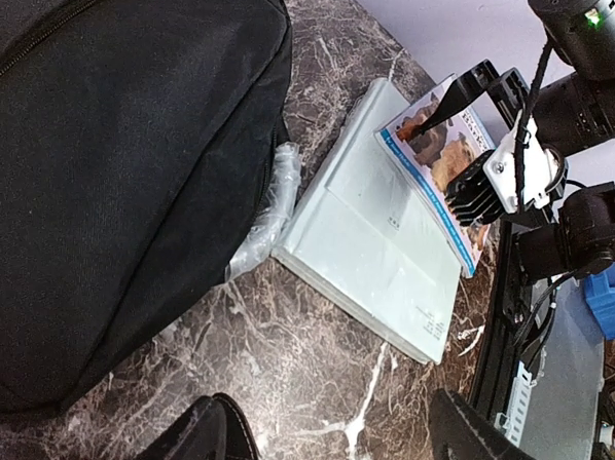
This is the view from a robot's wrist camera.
In the camera picture, the jaws need to travel toward the bag near [145, 85] by going up.
The horizontal offset in the image from the tool tip to the book near [430, 158] is 4 inches to the right.
Only counting the approach direction, the book near [430, 158] is forward of the fingertip plane by 9 inches.
To center on the bag near [145, 85], the arm must translate left.
The axial distance from the jaws to the bag near [145, 85] is 4 inches.
